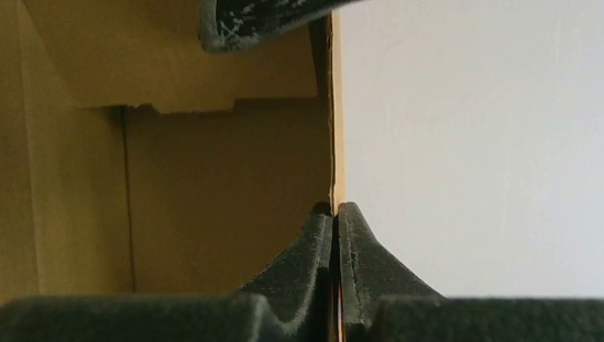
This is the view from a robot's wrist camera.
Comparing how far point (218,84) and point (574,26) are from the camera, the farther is point (574,26).
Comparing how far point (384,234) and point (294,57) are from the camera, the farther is point (384,234).
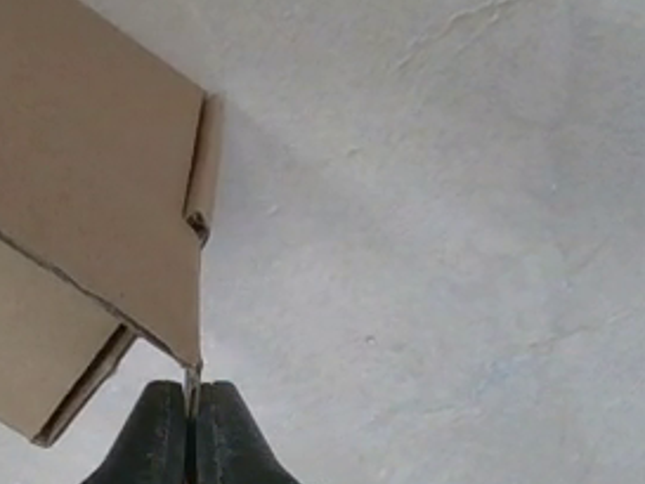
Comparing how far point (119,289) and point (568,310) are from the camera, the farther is point (568,310).
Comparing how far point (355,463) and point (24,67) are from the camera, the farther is point (355,463).
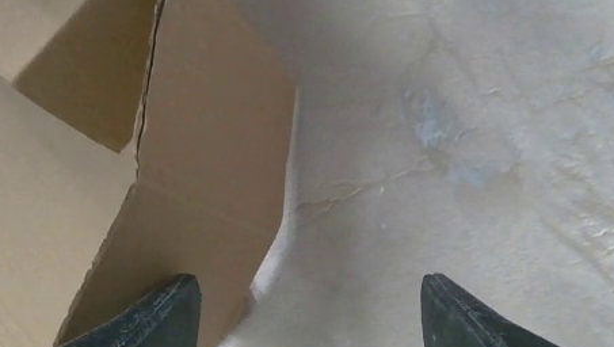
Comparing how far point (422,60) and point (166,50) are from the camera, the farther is point (422,60).
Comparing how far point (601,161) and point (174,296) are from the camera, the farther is point (601,161).
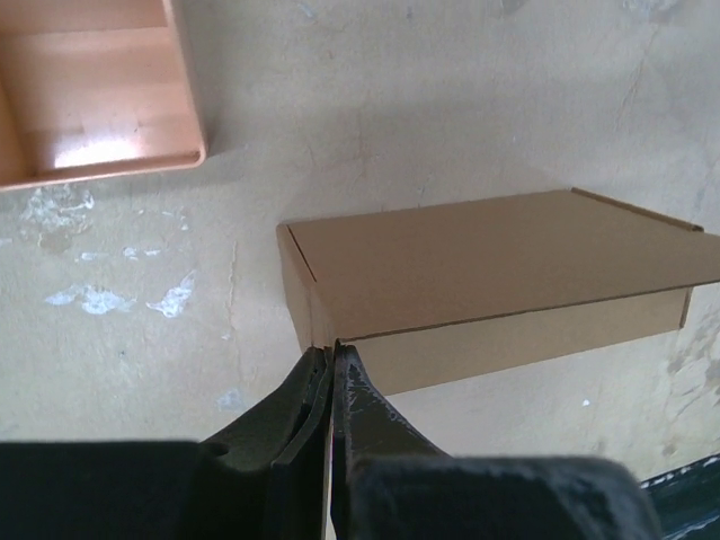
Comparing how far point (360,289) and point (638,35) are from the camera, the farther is point (638,35).
